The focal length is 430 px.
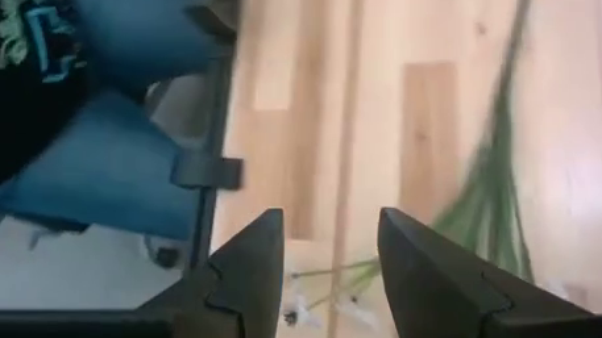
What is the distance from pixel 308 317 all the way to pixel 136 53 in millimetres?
625

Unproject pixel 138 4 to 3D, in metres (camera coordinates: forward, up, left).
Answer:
(0.728, 0.289, 0.284)

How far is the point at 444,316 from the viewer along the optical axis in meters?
0.072

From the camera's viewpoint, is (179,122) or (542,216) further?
(179,122)

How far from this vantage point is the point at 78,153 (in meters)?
0.664

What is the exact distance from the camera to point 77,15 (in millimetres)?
705

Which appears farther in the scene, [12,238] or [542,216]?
[12,238]

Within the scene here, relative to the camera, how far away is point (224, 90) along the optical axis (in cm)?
36.0

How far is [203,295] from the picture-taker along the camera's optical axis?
63 millimetres

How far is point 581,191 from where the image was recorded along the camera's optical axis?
273 mm

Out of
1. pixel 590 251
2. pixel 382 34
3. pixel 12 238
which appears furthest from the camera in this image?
pixel 12 238

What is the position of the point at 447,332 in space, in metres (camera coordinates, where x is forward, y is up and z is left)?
(0.071, -0.027, -0.024)

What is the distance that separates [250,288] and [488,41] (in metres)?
0.303

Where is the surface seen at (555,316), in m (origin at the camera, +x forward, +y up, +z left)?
(0.059, -0.020, -0.034)

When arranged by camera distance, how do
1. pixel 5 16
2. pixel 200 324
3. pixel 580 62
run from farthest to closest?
pixel 5 16
pixel 580 62
pixel 200 324

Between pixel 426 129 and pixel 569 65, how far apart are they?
0.104 meters

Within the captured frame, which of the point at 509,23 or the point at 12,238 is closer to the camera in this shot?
the point at 509,23

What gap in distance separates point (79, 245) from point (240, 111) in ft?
3.950

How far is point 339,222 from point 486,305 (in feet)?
0.817

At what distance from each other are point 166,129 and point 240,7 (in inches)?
38.89

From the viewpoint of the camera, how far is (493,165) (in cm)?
29.0

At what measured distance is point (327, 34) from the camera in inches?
13.61

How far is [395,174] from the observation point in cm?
30.7
